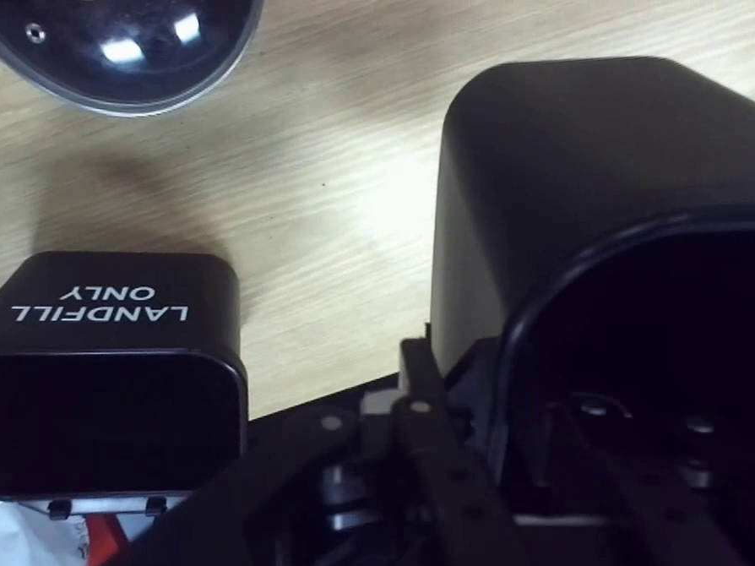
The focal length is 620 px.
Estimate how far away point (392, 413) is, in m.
0.13
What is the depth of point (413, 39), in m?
0.45
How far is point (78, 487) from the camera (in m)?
0.42
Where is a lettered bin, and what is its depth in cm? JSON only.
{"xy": [83, 391], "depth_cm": 49.8}
